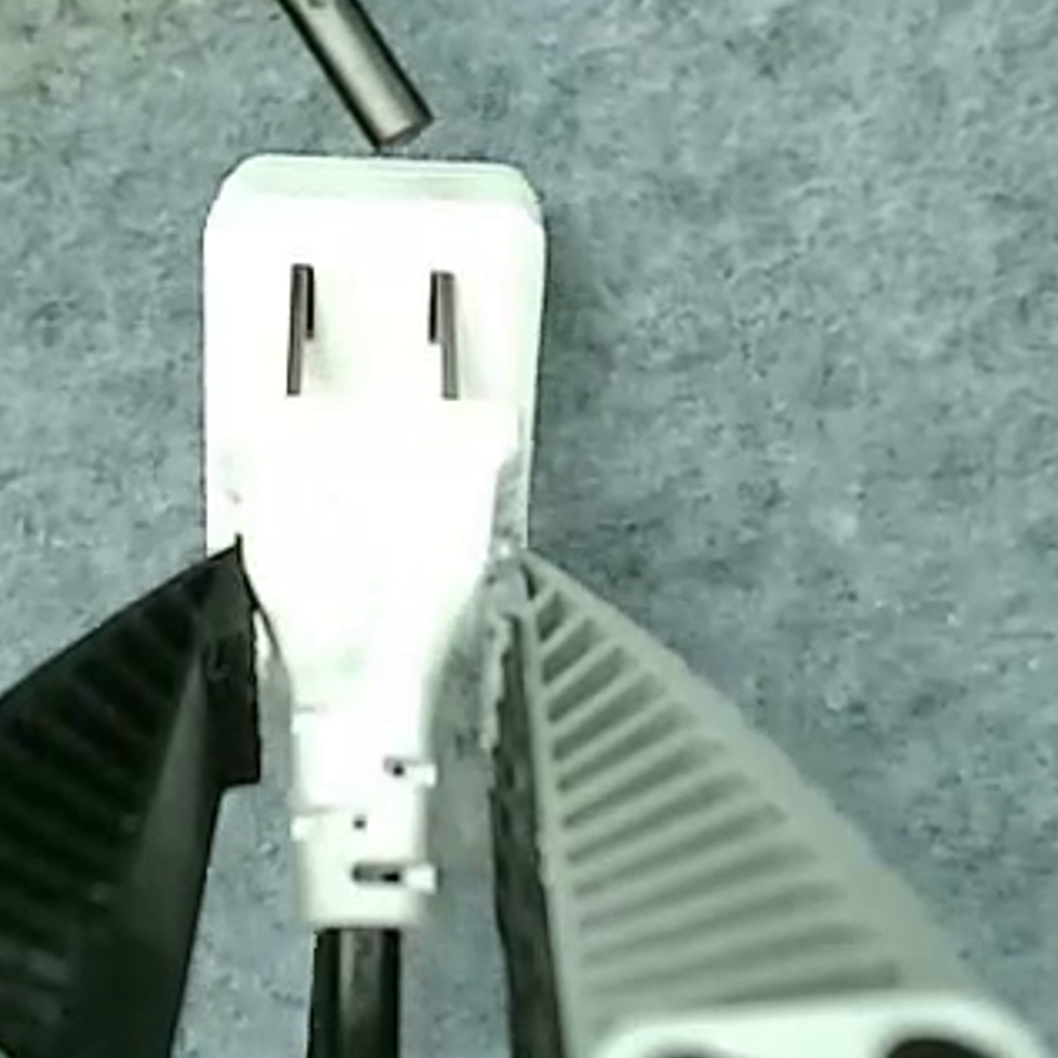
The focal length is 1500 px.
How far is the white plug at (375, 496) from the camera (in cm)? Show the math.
Physical span ≈ 6.4 cm
Opposite edges: (375, 161), (375, 929)
Span in the image = 929 - 161 = 768 px
Depth = focal length * physical span / span in the image = 1500 * 6.4 / 768 = 12.5 cm
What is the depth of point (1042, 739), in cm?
17.2
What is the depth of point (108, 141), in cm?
14.6
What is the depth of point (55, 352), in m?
0.154
